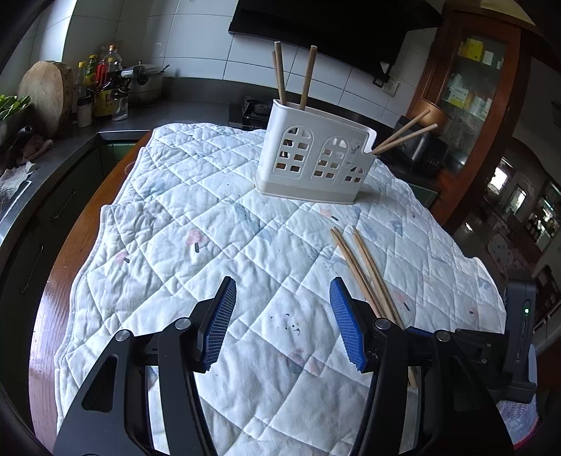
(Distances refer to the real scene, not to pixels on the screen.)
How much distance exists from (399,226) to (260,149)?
350 millimetres

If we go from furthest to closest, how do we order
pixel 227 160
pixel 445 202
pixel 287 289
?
pixel 445 202 > pixel 227 160 > pixel 287 289

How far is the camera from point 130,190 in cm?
26.7

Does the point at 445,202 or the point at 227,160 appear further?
the point at 445,202

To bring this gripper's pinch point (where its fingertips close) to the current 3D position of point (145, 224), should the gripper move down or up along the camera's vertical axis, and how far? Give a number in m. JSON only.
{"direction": "up", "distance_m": 0.038}

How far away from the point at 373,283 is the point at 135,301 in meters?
0.273

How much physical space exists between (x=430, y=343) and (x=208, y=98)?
1.151 metres

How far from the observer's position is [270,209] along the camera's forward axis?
1.022 ft

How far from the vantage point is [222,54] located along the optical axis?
2.510 ft

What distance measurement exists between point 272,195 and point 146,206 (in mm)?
192

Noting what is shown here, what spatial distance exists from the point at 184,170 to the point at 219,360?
308mm

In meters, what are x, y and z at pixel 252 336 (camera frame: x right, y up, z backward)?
(-0.026, -0.096, -0.171)

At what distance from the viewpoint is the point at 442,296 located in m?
0.269

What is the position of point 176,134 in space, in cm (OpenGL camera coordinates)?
(-25.7, 22.1, -44.2)

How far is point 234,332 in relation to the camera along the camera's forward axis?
170 mm

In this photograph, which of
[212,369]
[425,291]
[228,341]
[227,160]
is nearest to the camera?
[212,369]

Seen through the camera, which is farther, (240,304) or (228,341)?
(240,304)

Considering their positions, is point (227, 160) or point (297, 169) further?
point (227, 160)

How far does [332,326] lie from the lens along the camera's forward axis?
198 millimetres

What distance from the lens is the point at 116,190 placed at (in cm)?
26.3

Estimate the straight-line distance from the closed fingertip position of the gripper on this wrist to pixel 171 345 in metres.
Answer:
0.081

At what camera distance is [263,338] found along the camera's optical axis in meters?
0.173

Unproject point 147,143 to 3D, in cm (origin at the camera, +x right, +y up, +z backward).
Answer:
(-31.2, 19.2, -39.9)

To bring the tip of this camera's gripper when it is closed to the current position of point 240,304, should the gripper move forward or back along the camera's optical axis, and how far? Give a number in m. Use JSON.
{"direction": "forward", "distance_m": 0.062}

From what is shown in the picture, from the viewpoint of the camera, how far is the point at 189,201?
0.923 ft

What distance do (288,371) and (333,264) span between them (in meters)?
0.147

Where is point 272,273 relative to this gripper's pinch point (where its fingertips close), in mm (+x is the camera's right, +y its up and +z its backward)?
(-11, -16, -100)
